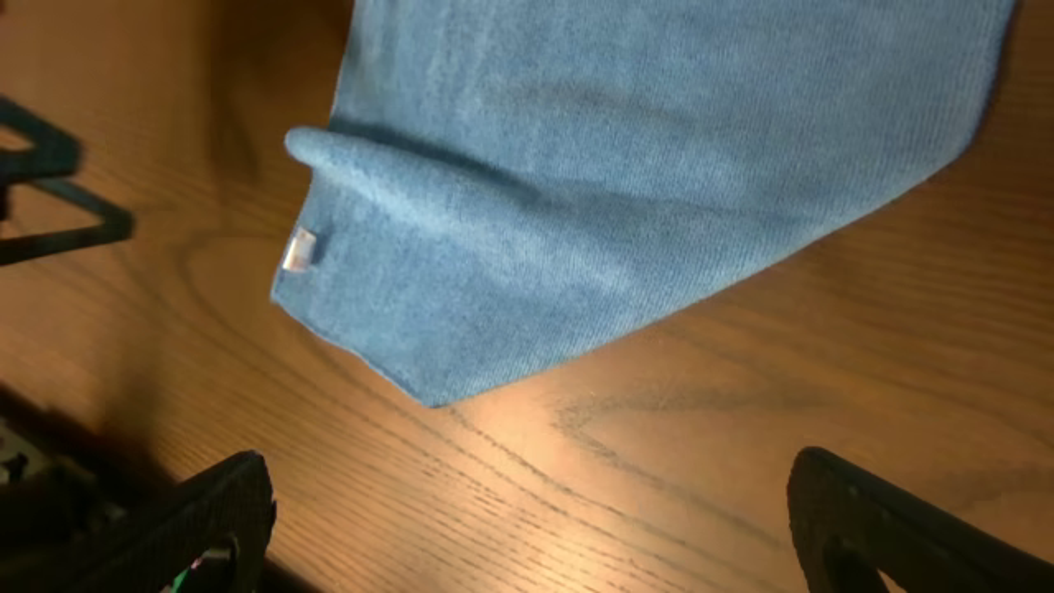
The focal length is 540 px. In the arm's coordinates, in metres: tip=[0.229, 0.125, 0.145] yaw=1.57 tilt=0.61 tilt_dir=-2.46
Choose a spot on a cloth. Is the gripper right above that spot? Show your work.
Cloth: pixel (580, 157)
Spot straight below the gripper: (663, 383)
Error right in the image ≈ -0.036 m
Error up in the image ≈ 0.103 m
Image right, in the arm's axes = (cos(yaw), sin(yaw)) = (cos(1.57), sin(1.57)) = (0.001, 1.000)
Image up, in the arm's axes = (-sin(yaw), cos(yaw)) = (-1.000, 0.001)
Move = error right × image right + error up × image up = -0.036 × (0.001, 1.000) + 0.103 × (-1.000, 0.001) = (-0.103, -0.036) m
Goal = tip + move = (0.229, 0.125) + (-0.103, -0.036) = (0.126, 0.089) m
Length of the move = √((-0.103)² + (-0.036)²) = 0.109 m
Lined up (within 0.02 m)? 0.109 ≥ 0.02, so no
